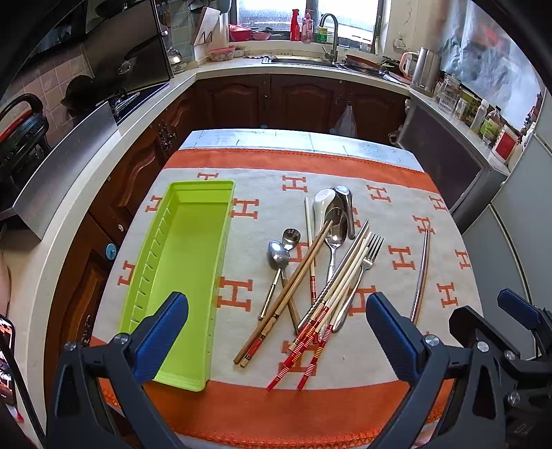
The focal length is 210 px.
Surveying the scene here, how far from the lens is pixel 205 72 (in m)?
0.725

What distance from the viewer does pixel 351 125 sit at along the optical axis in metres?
0.930

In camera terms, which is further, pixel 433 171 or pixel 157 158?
pixel 433 171

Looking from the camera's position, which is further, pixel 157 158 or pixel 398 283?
pixel 157 158

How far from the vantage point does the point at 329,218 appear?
324 millimetres

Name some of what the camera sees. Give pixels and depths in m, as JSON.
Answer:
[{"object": "kitchen worktop", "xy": [247, 67], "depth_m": 0.726}, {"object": "orange-and-cream cloth", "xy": [311, 408], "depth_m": 0.185}, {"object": "lime-green tray", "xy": [193, 241], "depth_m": 0.312}, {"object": "fork", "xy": [371, 255], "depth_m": 0.305}]

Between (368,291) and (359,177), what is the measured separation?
25.2 centimetres

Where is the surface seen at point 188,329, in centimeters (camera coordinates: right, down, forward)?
(-11.0, 12.2, 23.7)

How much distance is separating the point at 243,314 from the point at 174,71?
113.6 centimetres

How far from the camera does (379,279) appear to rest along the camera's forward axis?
0.932 ft

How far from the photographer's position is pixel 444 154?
63.7 cm

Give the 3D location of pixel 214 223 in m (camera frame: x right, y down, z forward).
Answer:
(-0.097, -0.016, 0.333)

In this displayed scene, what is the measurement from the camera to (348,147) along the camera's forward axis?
1.628ft

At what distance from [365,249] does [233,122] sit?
956mm

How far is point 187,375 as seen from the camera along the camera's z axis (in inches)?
7.91

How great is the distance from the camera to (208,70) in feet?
2.386

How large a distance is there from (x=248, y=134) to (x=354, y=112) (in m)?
0.724

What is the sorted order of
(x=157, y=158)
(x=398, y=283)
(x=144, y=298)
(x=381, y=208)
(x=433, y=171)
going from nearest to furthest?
(x=144, y=298) → (x=398, y=283) → (x=381, y=208) → (x=157, y=158) → (x=433, y=171)
